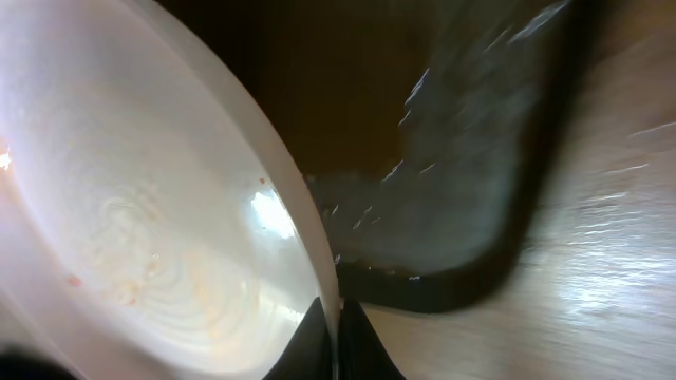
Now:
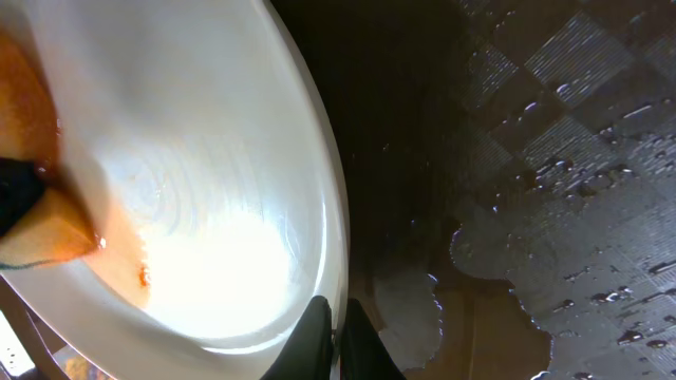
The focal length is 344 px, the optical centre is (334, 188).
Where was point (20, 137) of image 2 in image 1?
out of view
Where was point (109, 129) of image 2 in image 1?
out of view
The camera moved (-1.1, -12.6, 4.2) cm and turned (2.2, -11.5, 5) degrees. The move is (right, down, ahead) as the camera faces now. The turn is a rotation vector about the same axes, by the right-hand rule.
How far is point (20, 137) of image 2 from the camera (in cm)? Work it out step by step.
Match in image 1: out of view, so can't triangulate
Depth by eye ≈ 13.2 cm
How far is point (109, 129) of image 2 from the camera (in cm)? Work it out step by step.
Match in image 1: out of view, so can't triangulate
Depth by eye ≈ 12.5 cm
